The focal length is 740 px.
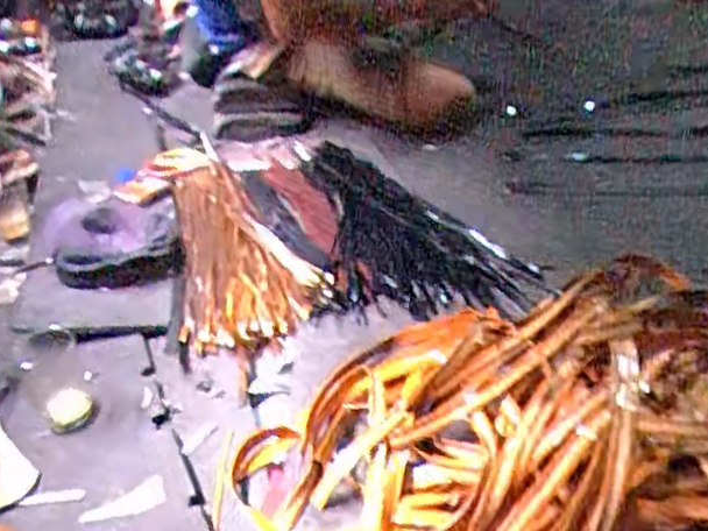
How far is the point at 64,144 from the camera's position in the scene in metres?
1.625

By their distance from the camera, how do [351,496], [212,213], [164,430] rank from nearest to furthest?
1. [351,496]
2. [164,430]
3. [212,213]

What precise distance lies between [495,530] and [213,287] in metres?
0.545

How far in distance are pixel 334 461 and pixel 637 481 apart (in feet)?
0.864

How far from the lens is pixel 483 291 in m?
0.937

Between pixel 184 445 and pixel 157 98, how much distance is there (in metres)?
1.165

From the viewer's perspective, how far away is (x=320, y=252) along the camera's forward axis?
1.043 m

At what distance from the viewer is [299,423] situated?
75.3cm

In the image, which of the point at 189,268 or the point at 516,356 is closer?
the point at 516,356

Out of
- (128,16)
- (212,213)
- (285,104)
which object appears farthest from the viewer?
(128,16)

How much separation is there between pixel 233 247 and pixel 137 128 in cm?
69.3

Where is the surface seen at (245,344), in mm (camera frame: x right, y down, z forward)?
(-134, 97, 910)

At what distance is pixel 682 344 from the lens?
0.689 meters

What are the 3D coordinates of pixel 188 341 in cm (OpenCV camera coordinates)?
(-20.6, 9.5, 92.0)

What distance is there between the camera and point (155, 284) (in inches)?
42.07

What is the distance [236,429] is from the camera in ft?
2.563

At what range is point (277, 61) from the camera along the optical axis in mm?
1445

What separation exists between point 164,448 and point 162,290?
0.334 m

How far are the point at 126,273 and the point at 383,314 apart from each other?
429 mm

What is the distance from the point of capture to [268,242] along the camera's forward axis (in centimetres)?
109.4

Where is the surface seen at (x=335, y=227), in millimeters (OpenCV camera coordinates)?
(-27, -57, 1114)

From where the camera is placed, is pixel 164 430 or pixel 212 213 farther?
pixel 212 213

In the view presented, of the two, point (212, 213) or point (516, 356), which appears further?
point (212, 213)
